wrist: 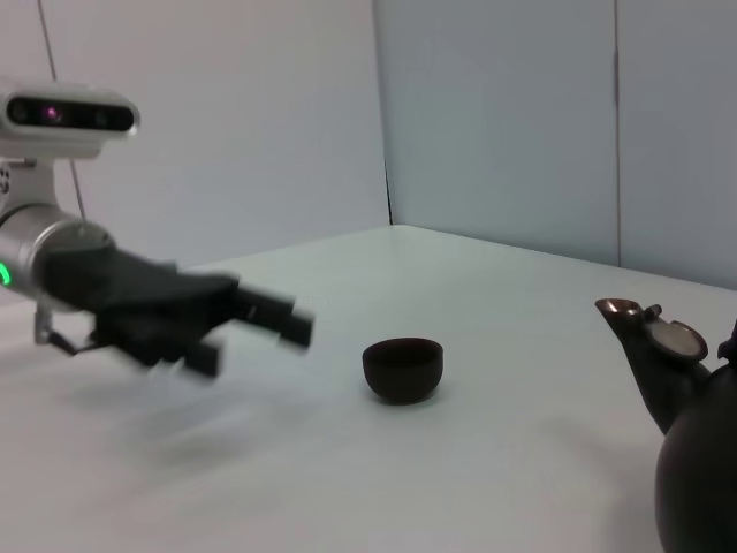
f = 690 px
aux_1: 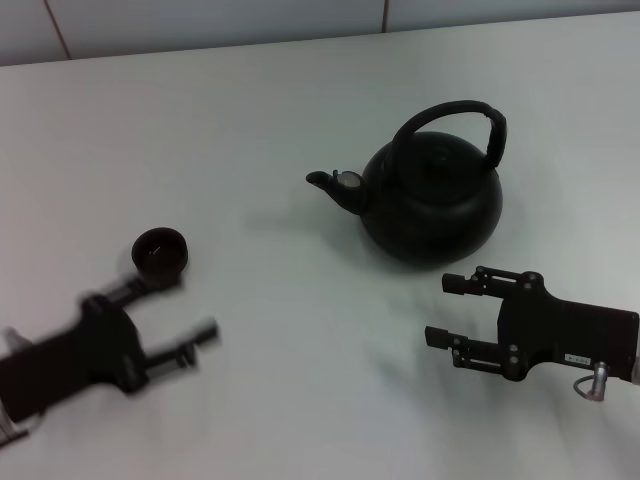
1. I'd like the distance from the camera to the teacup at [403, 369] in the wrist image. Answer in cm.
Approximately 41.7 centimetres.
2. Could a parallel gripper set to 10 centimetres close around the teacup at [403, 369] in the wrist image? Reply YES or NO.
YES
